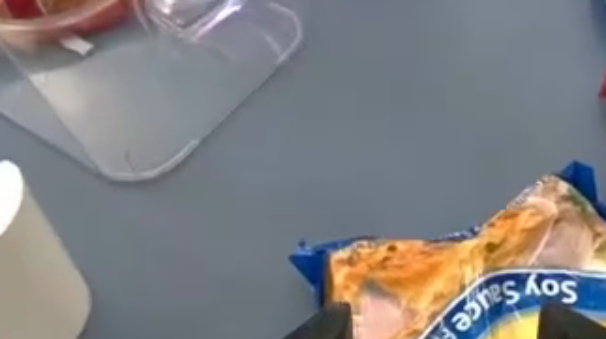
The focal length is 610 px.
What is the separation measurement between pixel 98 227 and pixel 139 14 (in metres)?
0.144

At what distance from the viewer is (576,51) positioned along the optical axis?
0.328 metres

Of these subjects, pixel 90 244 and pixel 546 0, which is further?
pixel 546 0

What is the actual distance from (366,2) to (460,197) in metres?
0.147

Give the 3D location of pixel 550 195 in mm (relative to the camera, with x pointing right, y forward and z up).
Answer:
(100, 235, -10)

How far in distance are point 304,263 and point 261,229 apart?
1.73 inches

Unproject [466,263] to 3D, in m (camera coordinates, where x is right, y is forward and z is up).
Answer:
(0.061, 0.218, -0.035)

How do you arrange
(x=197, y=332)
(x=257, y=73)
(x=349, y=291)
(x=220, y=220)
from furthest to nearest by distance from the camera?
1. (x=257, y=73)
2. (x=220, y=220)
3. (x=197, y=332)
4. (x=349, y=291)

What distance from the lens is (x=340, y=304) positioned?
4.37 inches

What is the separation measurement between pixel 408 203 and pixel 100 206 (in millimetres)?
143

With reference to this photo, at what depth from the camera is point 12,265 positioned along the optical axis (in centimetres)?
20.5

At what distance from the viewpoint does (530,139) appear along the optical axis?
0.294 meters

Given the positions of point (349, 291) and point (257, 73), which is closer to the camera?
point (349, 291)

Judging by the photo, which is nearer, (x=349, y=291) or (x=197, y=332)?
(x=349, y=291)

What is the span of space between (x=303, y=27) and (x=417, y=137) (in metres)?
0.103

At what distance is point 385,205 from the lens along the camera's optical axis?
28.1 centimetres

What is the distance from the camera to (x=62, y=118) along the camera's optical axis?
1.096 feet

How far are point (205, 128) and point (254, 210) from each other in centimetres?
5.8

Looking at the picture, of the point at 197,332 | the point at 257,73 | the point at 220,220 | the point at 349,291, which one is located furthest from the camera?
the point at 257,73

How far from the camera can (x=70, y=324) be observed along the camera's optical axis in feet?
0.814

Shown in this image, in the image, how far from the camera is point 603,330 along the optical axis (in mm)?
86

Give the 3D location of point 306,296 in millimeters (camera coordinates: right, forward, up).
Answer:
(2, 257, -54)

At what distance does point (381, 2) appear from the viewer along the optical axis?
0.366m
